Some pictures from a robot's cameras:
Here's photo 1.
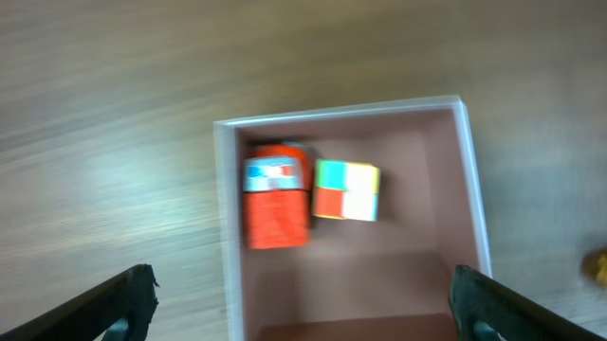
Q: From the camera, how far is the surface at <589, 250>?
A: 304 millimetres
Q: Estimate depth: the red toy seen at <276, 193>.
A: 253 millimetres
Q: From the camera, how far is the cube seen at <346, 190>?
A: 270 millimetres
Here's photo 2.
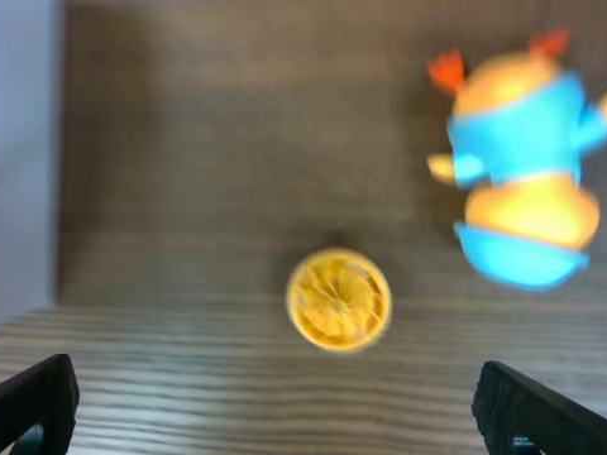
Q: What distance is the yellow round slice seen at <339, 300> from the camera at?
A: 204 millimetres
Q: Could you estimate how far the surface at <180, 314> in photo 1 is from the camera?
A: 315 millimetres
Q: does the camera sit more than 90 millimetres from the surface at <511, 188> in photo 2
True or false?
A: true
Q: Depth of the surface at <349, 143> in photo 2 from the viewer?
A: 222 millimetres
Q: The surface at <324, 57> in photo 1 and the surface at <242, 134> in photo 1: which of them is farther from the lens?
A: the surface at <324, 57> in photo 1
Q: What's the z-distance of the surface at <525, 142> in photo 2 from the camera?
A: 170 millimetres
